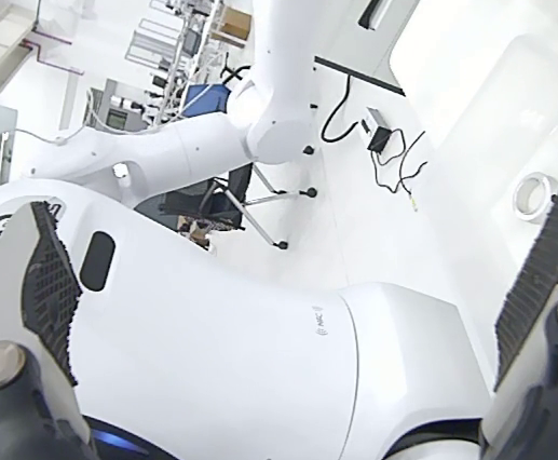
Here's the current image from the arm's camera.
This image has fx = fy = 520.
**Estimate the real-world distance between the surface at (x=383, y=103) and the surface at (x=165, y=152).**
251.8 cm

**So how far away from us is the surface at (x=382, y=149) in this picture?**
286.2 cm

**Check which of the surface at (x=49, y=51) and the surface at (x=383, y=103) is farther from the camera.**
The surface at (x=49, y=51)

